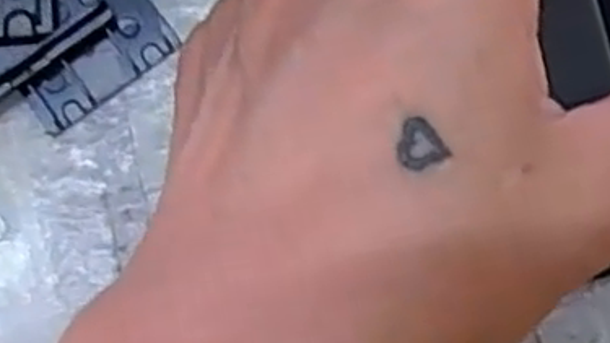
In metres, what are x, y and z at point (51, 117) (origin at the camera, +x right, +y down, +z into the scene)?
(-0.057, -0.012, 0.233)

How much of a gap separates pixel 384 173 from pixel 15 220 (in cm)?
10.7

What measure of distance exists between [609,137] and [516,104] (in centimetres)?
2.2

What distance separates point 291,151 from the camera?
163 mm

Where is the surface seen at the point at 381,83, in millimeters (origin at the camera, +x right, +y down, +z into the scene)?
(11, -13, 162)

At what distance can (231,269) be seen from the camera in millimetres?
160

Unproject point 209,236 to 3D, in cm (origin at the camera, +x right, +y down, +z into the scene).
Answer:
(-1.5, 1.0, 16.5)

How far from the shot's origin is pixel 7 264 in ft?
0.76

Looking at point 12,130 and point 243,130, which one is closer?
point 243,130

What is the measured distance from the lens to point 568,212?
0.555ft

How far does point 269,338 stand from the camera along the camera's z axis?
15.5 cm

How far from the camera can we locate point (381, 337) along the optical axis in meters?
0.16

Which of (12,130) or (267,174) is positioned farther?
(12,130)

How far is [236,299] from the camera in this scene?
15.8 centimetres

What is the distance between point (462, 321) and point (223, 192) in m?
0.04

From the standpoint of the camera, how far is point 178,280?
164mm

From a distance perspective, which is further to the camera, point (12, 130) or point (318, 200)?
point (12, 130)

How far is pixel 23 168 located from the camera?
23.3 centimetres

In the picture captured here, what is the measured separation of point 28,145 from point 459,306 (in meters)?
0.11
